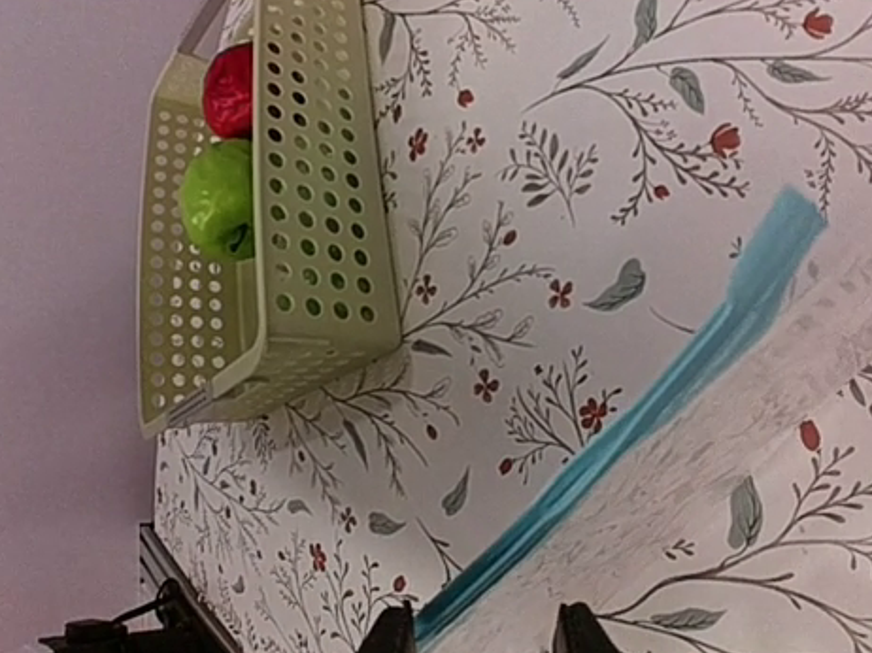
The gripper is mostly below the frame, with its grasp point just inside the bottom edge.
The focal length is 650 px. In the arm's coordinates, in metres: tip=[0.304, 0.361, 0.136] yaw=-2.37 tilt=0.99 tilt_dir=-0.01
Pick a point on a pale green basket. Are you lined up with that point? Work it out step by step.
Pale green basket: at (323, 210)
Going straight down, the gripper lands at: (780, 515)
Gap right in the picture ≈ -0.191 m
Gap up in the picture ≈ 0.137 m
Picture right, in the arm's axes = (cos(yaw), sin(yaw)) = (cos(-2.37), sin(-2.37)) = (-0.717, -0.697)
Picture up, in the arm's axes = (-sin(yaw), cos(yaw)) = (0.697, -0.717)
Move = gap right × picture right + gap up × picture up = -0.191 × (-0.717, -0.697) + 0.137 × (0.697, -0.717) = (0.232, 0.035) m
New position = tip + move = (0.304, 0.361) + (0.232, 0.035) = (0.536, 0.396) m
Distance to move = √(0.232² + 0.035²) = 0.235 m
Lined up (within 0.02 m)? 0.235 ≥ 0.02, so no
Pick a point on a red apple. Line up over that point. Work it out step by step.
Red apple: at (231, 72)
Going straight down, the gripper lands at: (780, 515)
Gap right in the picture ≈ -0.290 m
Gap up in the picture ≈ 0.258 m
Picture right, in the arm's axes = (cos(yaw), sin(yaw)) = (cos(-2.37), sin(-2.37)) = (-0.717, -0.697)
Picture up, in the arm's axes = (-sin(yaw), cos(yaw)) = (0.697, -0.717)
Move = gap right × picture right + gap up × picture up = -0.290 × (-0.717, -0.697) + 0.258 × (0.697, -0.717) = (0.388, 0.017) m
New position = tip + move = (0.304, 0.361) + (0.388, 0.017) = (0.692, 0.378) m
Distance to move = √(0.388² + 0.017²) = 0.388 m
Lined up before the move (within 0.02 m)? 0.388 ≥ 0.02, so no
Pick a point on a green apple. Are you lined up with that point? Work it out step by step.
Green apple: at (218, 185)
Going straight down, the gripper lands at: (780, 515)
Gap right in the picture ≈ -0.282 m
Gap up in the picture ≈ 0.174 m
Picture right, in the arm's axes = (cos(yaw), sin(yaw)) = (cos(-2.37), sin(-2.37)) = (-0.717, -0.697)
Picture up, in the arm's axes = (-sin(yaw), cos(yaw)) = (0.697, -0.717)
Move = gap right × picture right + gap up × picture up = -0.282 × (-0.717, -0.697) + 0.174 × (0.697, -0.717) = (0.323, 0.072) m
New position = tip + move = (0.304, 0.361) + (0.323, 0.072) = (0.627, 0.433) m
Distance to move = √(0.323² + 0.072²) = 0.331 m
Lined up (within 0.02 m)? 0.331 ≥ 0.02, so no
